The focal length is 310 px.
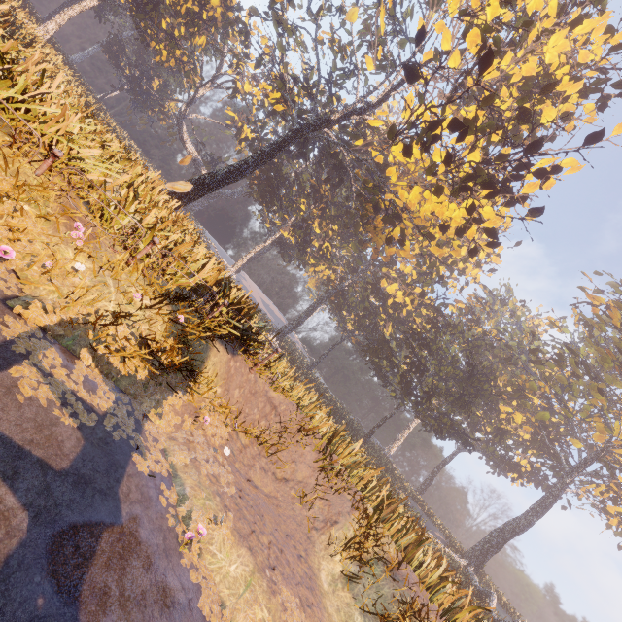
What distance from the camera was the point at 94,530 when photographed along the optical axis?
3.04 meters

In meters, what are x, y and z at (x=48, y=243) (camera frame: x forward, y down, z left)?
(5.22, -1.13, 4.41)

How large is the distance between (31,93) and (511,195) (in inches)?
720

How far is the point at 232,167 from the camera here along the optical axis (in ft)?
58.4

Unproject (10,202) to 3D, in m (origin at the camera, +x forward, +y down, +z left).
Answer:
(4.92, -1.71, 4.76)

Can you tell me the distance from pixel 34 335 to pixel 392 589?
8.63 metres

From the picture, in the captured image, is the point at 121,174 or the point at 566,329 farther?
the point at 566,329

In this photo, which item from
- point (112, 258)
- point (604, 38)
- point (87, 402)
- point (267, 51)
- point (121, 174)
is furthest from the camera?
point (267, 51)

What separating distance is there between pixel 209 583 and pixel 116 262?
524 cm

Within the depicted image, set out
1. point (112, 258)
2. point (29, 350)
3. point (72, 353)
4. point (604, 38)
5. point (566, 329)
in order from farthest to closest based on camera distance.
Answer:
point (566, 329) → point (604, 38) → point (112, 258) → point (72, 353) → point (29, 350)

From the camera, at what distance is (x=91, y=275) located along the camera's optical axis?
548 cm

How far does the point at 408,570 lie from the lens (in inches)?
307

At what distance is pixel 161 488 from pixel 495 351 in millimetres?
53772

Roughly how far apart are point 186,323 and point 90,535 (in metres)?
4.29

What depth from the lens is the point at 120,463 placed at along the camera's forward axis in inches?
157

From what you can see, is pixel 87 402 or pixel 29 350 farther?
pixel 87 402

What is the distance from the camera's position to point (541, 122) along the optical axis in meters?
15.1

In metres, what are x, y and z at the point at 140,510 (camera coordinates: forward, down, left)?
(3.74, 2.40, 2.05)

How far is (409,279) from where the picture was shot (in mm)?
35688

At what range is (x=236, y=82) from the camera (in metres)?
38.8

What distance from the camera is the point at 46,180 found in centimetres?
555

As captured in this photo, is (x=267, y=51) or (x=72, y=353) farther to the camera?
(x=267, y=51)

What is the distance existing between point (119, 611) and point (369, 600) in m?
6.04
